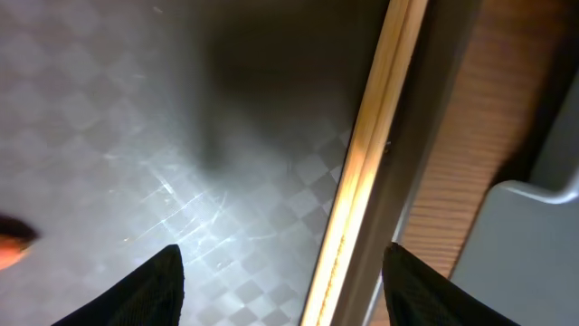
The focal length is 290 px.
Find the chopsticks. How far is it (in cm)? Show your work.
Location: (367, 163)
Opposite edges: (346, 157), (378, 167)
Span in the image = √((378 − 346)² + (167 − 157)²) = 34 px
Real span ≈ 1.5 cm
Distance from the camera = focal length × real span / span in the image = 290 × 1.5 / 34 = 12.8 cm
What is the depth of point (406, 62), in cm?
12.0
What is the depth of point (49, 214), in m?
0.12
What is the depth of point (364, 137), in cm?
12.9
